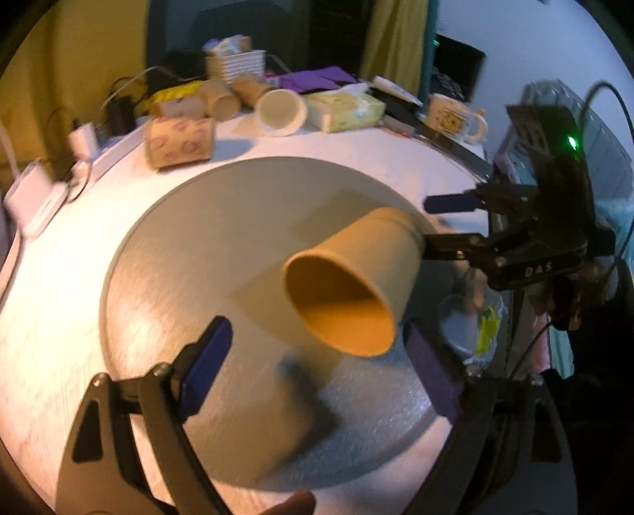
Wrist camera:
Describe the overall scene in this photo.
A gripper with two dark jaws reaches over a white table with a large grey disc on it, while another robotic gripper at the right holds a tan paper cup above the disc. Behind it are more paper cups, a white basket, a pack of tissues or wipes, a mug and some white cables. Yellow curtains and a dark screen are in the background.
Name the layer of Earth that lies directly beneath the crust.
The mantle
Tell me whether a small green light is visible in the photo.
Yes, a small green light is glowing on the device at the right.
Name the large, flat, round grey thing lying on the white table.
A round grey mat or board
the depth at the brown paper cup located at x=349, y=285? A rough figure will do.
159 millimetres
